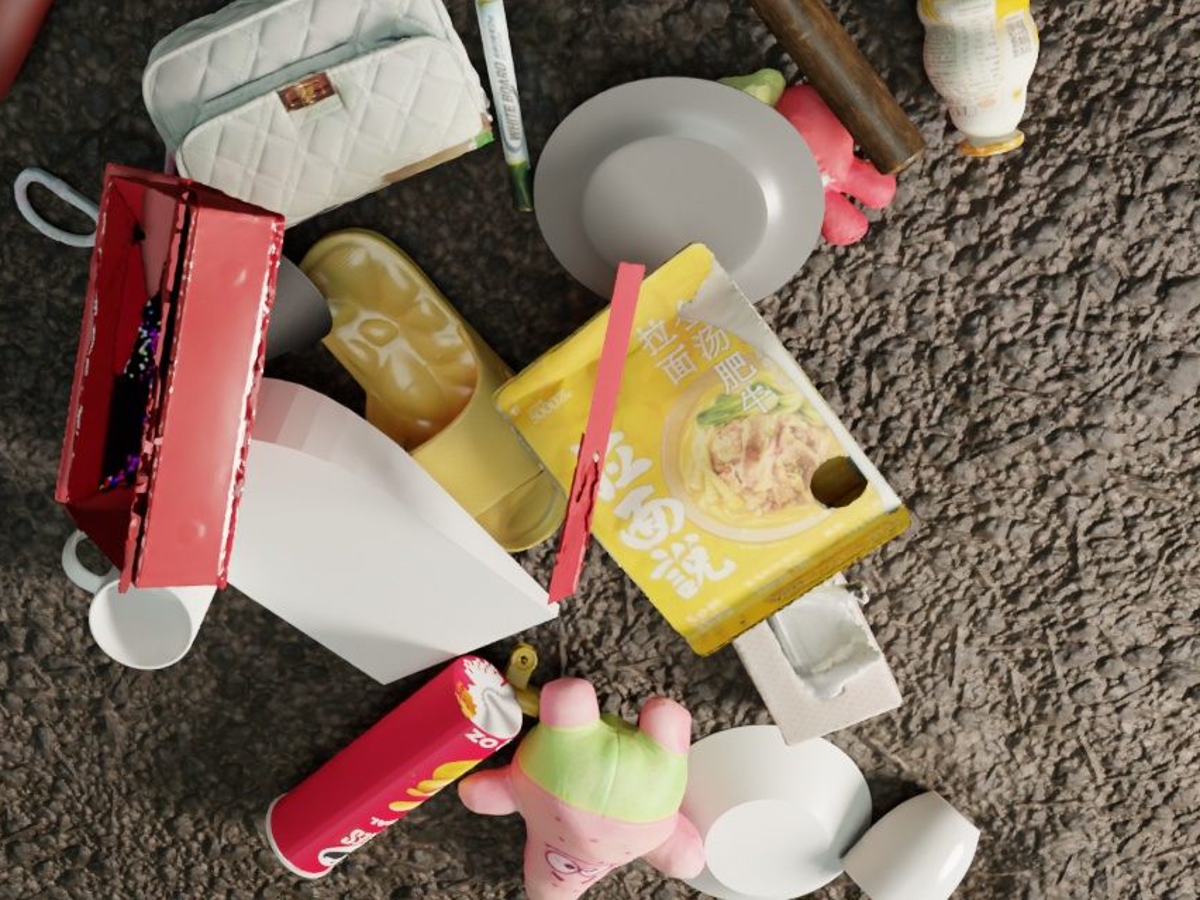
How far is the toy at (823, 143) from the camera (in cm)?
80.3
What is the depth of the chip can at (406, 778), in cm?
96.6
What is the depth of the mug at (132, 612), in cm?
92.4
